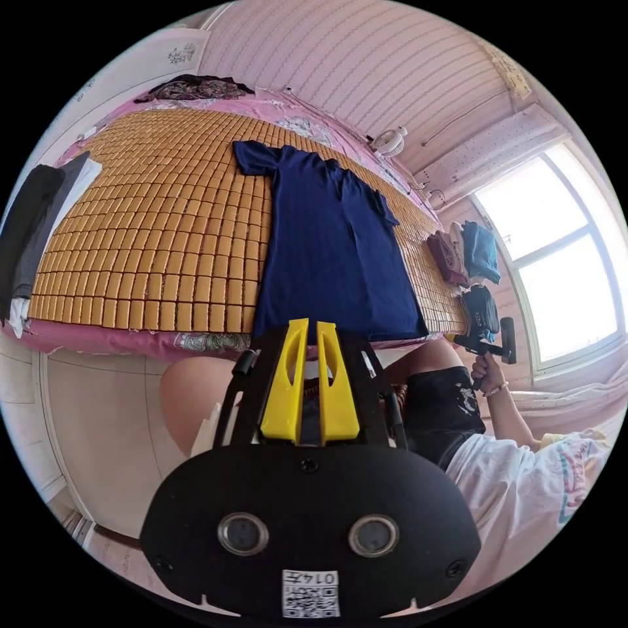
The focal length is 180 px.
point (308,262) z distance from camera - 12.6 inches
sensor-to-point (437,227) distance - 39.5 inches
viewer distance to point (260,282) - 10.4 inches
